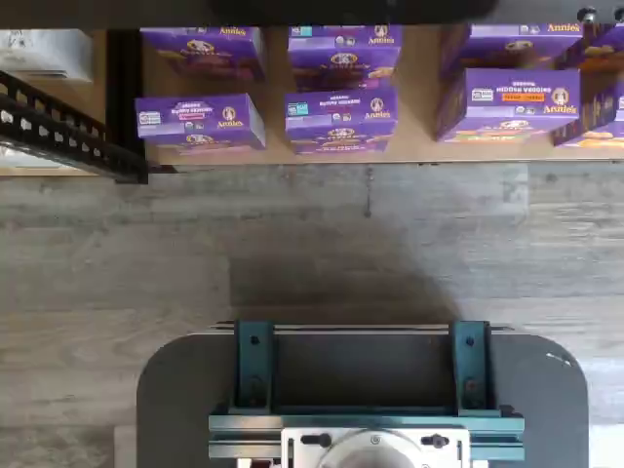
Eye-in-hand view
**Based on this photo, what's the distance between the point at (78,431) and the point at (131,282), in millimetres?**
About 271 millimetres, straight-line.

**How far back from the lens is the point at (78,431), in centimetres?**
I'd say 101.7 centimetres.

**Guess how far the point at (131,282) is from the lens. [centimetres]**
About 101.4 centimetres from the camera.

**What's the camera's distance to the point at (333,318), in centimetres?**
Roughly 100.1 centimetres from the viewpoint.

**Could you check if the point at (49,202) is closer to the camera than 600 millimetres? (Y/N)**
N.

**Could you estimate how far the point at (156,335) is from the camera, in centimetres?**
The point at (156,335) sits about 101.3 centimetres away.

